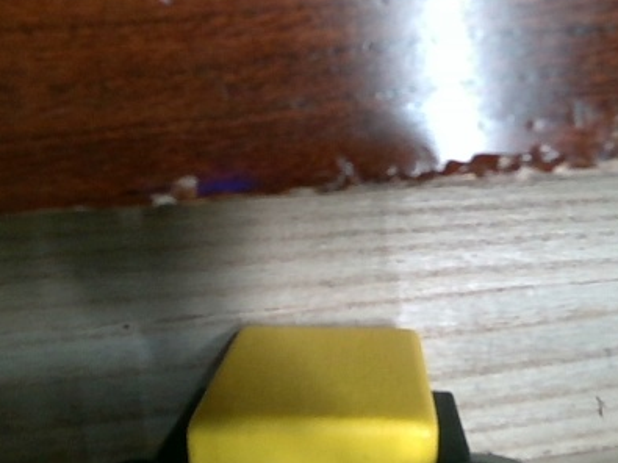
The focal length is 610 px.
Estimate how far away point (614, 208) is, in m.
0.179
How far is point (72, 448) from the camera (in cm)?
16.2
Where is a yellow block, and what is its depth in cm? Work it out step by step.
Pixel: (313, 429)
Endpoints: (190, 452), (435, 452)
Size in the image = 435 - 190 = 245 px
True size ≈ 4.8 cm
Depth = focal length * true size / size in the image = 610 * 4.8 / 245 = 12.0 cm
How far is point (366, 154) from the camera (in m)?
0.078
